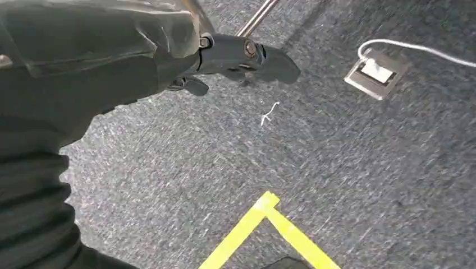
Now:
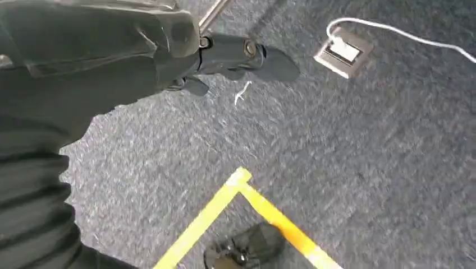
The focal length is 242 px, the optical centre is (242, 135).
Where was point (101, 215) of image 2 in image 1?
[119, 237]
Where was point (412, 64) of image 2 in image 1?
[452, 86]
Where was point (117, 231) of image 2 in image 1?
[134, 255]
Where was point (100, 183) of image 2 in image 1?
[119, 203]
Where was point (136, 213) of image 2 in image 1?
[156, 236]
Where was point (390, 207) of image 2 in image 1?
[435, 239]
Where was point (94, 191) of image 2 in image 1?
[112, 211]
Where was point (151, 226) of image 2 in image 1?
[171, 250]
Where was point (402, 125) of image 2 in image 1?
[444, 150]
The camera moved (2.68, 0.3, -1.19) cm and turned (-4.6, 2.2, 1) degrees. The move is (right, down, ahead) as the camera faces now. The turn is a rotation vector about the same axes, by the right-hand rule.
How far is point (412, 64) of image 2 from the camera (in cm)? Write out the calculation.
Match in image 1: (452, 86)
Lens distortion: small
With the camera's turn undone = (452, 86) rotated by (4.6, -2.2, -1) degrees = (439, 64)
Parallax in x = 439 - 412 = 27 px
Pixels from centre = 439 - 242 = 197 px
Depth = (focal length · move right - pixels from centre · move ahead) / parallax = (242 · 2.68 - 197 · (-1.19)) / 27 = (648.56 - (-234.43)) / 27 = 882.99 / 27 = 32.7 cm
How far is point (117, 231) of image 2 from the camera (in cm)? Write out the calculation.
Match in image 1: (134, 255)
Lens distortion: small
With the camera's turn undone = (134, 255) rotated by (4.6, -2.2, -1) degrees = (129, 235)
Parallax in x = 129 - 117 = 12 px
Pixels from centre = 129 - 242 = -113 px
Depth = (focal length · move right - pixels from centre · move ahead) / parallax = (242 · 2.68 - (-113) · (-1.19)) / 12 = (648.56 - 134.47) / 12 = 514.09 / 12 = 42.8 cm
